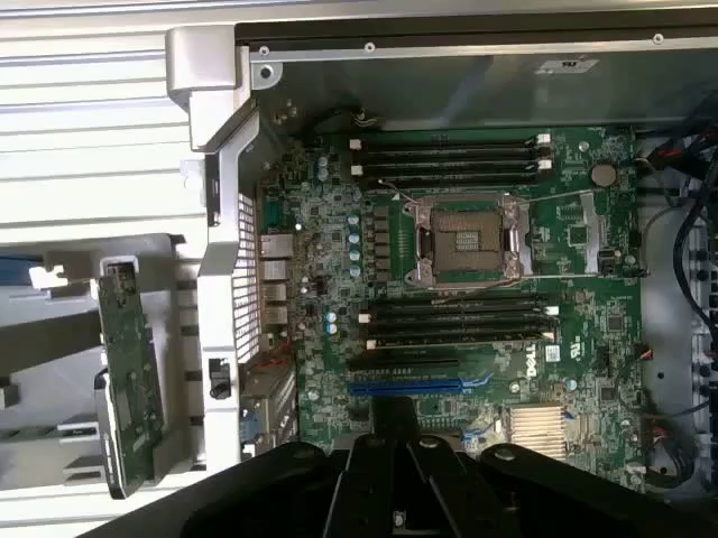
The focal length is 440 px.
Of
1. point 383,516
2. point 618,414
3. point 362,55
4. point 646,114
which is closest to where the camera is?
point 383,516

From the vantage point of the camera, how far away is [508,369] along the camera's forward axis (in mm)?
358

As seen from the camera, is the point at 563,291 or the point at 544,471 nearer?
the point at 544,471

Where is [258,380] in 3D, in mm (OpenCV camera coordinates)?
(-62, 66, 274)

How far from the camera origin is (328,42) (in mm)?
206

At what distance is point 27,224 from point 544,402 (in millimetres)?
464

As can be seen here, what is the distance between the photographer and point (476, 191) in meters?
0.36

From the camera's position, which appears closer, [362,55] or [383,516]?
[383,516]

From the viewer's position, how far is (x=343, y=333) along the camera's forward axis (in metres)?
0.36

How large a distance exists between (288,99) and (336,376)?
0.21 metres

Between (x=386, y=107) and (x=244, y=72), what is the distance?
0.410 feet

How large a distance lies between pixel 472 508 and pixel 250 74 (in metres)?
0.20

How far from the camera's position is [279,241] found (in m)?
0.33

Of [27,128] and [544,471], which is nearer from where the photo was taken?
[544,471]

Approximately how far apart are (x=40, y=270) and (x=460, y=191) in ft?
0.96

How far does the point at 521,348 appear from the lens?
357 millimetres

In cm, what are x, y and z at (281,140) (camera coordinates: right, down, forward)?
(-5.0, -8.7, 28.6)

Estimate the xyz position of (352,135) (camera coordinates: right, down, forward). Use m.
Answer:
(-0.004, -0.111, 0.352)

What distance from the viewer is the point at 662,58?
232 mm

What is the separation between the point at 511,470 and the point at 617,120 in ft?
1.14

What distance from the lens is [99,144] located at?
0.38 meters

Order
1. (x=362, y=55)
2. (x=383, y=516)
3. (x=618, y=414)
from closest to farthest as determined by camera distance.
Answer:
(x=383, y=516) → (x=362, y=55) → (x=618, y=414)

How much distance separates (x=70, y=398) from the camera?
37.3cm
